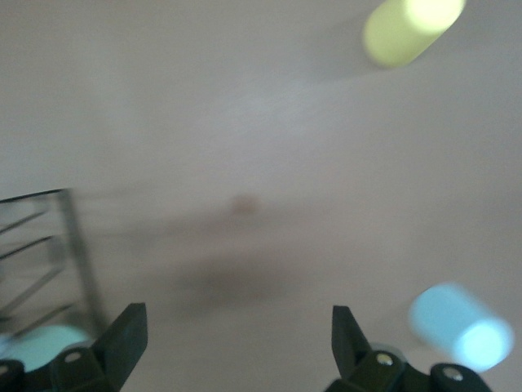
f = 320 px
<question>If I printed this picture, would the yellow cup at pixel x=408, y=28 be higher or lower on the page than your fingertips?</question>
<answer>higher</answer>
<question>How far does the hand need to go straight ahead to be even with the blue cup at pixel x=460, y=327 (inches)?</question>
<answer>7 in</answer>
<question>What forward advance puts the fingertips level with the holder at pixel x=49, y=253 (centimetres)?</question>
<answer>22 cm</answer>
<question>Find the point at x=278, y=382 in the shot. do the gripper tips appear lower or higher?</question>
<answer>higher</answer>
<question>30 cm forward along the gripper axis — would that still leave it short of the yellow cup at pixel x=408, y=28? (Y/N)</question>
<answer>N</answer>
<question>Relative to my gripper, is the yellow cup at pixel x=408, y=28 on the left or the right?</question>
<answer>right</answer>
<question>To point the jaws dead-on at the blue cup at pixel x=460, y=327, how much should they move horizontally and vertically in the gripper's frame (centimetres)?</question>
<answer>right by 23 cm, then down by 10 cm</answer>
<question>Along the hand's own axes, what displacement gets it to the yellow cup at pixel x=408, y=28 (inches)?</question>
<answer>right by 6 in, then up by 8 in, then forward by 7 in</answer>
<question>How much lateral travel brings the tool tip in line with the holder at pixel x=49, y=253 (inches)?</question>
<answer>left by 10 in</answer>
